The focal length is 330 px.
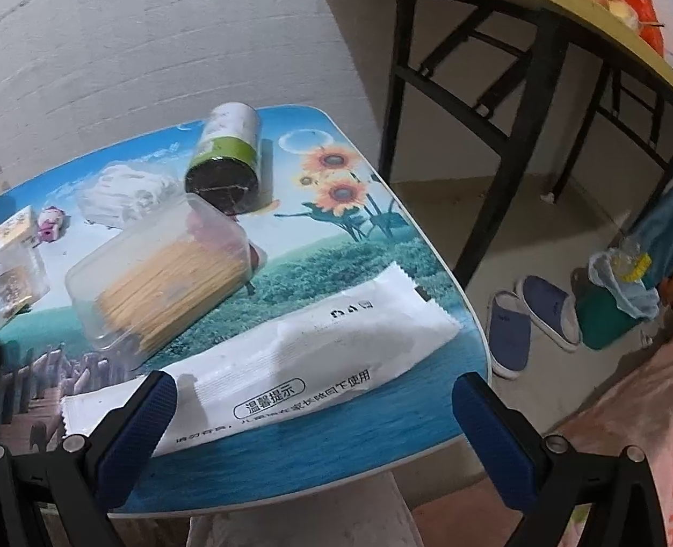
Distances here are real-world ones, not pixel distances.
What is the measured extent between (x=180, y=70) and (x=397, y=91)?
0.491m

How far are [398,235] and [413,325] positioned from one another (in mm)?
71

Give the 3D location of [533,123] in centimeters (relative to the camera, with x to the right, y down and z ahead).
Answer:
(25.9, -19.3, 34.0)

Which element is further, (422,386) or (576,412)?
(576,412)

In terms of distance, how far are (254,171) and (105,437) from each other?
16.3 cm

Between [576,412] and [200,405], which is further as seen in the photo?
[576,412]

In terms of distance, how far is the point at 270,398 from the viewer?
0.402 feet

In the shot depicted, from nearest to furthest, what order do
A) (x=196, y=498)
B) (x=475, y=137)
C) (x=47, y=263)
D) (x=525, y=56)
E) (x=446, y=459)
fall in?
(x=196, y=498), (x=47, y=263), (x=525, y=56), (x=446, y=459), (x=475, y=137)

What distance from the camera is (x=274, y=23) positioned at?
0.557 metres

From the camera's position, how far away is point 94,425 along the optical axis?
98 millimetres

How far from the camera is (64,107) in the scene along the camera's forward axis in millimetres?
500

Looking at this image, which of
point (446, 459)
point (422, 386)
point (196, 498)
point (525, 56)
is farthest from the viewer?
point (446, 459)

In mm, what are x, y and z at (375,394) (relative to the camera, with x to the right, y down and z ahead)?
(17, 52, 134)

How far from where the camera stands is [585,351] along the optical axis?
2.440ft

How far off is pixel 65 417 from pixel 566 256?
129.9 cm

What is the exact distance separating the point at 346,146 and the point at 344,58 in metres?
0.565

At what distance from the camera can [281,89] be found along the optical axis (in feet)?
2.267

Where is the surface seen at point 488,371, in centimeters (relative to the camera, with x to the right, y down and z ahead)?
(7.3, 4.6, 14.0)

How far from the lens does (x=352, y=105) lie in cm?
77.6

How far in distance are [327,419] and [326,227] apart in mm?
117

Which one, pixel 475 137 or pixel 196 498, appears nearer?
pixel 196 498

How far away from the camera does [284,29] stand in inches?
22.62

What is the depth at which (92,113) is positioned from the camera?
1.800 feet
